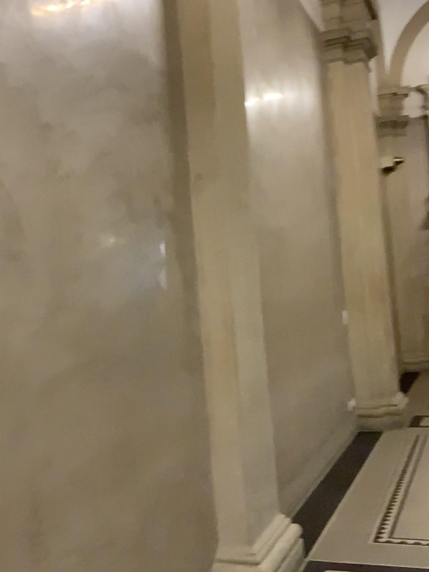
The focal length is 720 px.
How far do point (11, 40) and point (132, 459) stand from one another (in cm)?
166

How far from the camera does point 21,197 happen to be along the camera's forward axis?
2.29 metres

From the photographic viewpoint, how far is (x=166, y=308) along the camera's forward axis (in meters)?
3.34

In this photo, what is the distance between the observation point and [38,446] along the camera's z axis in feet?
7.56

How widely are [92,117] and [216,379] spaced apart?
1.54 m

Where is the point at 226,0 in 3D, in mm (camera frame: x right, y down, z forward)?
(67, -1535, 3768)

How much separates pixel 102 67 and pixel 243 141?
128 cm

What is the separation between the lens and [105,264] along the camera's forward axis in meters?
2.80

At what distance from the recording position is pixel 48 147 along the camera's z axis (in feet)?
8.06

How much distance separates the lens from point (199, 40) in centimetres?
367

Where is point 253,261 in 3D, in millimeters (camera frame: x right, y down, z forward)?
(212, -133, 3920)

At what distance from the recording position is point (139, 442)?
298 centimetres

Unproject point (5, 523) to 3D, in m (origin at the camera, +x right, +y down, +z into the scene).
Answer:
(-0.61, 0.69, 2.12)

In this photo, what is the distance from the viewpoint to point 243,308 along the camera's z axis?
380cm

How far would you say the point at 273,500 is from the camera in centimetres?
390
